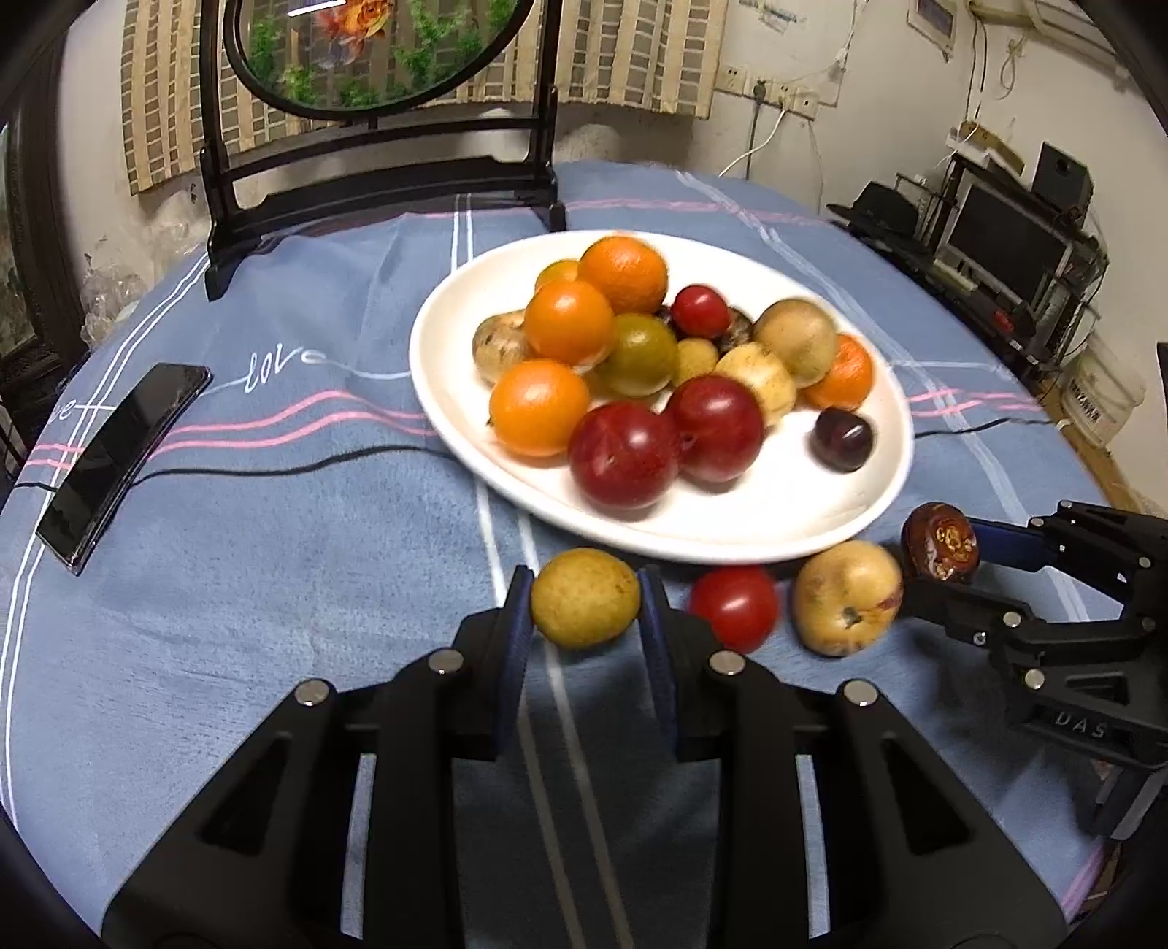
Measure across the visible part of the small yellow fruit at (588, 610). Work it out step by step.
True span ≈ 2.6 cm
Endpoints: (569, 550), (600, 645)
Apparent span = √((600 - 569)² + (645 - 550)²) = 100 px
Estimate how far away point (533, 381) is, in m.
0.160
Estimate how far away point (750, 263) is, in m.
0.279
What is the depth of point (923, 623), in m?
0.142
